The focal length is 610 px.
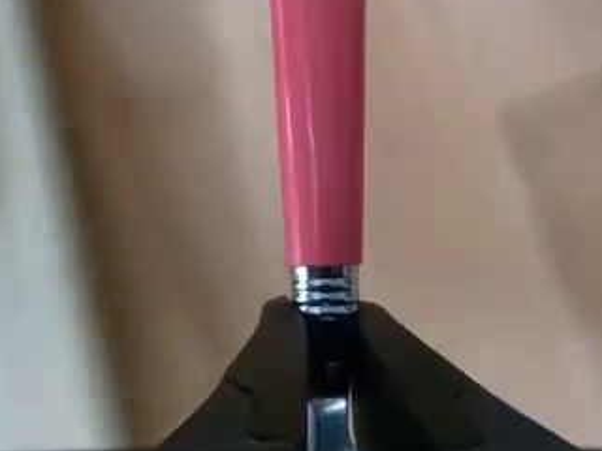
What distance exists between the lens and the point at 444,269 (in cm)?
15.7

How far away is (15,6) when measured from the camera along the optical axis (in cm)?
16.0

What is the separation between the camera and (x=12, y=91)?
164mm

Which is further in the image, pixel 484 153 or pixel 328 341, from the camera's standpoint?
pixel 484 153

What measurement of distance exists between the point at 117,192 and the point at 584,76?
12.1 cm

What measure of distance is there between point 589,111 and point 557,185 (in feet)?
0.062

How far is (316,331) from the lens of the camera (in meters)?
0.092

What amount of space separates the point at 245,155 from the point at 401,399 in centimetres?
9.9

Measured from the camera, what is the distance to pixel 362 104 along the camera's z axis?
93mm

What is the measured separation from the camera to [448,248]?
0.512 ft

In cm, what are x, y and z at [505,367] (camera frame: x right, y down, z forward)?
(5.3, 3.7, 15.8)

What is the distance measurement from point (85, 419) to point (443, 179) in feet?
0.394

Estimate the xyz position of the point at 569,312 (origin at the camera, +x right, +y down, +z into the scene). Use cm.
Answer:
(6.7, 2.2, 15.4)

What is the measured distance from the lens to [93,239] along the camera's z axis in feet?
0.544

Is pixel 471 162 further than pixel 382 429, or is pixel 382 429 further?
pixel 471 162

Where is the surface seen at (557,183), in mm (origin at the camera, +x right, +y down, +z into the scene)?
(63, -10, 151)

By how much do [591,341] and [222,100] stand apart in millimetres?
111

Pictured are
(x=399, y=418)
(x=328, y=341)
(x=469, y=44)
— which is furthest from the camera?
(x=469, y=44)

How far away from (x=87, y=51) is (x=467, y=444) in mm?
141

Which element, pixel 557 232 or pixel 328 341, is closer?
pixel 328 341

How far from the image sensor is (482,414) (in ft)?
0.218

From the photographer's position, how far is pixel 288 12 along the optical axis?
0.290 feet

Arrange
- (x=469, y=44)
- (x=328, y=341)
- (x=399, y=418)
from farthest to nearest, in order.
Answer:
(x=469, y=44) > (x=328, y=341) > (x=399, y=418)
